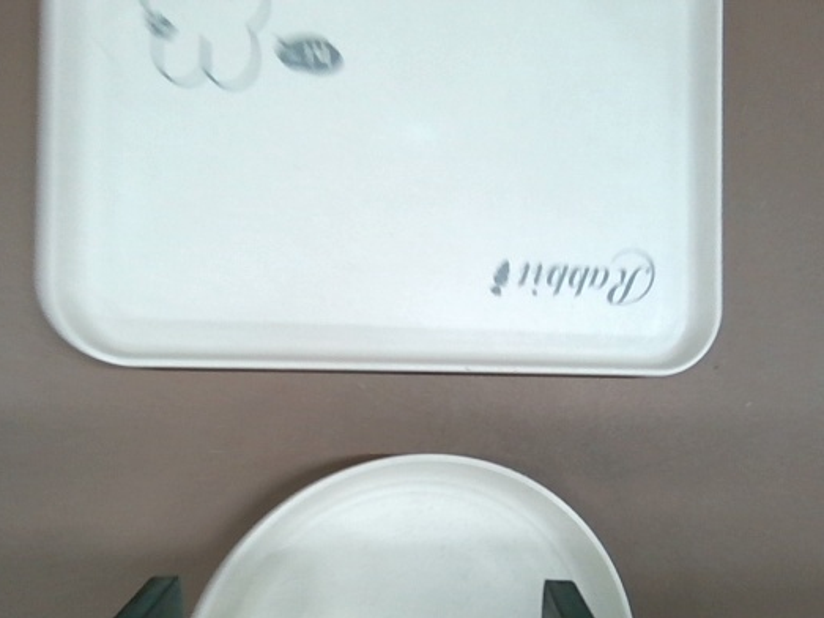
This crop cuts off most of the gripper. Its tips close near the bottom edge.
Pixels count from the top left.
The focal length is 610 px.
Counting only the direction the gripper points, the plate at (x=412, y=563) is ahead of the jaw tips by eleven centimetres.
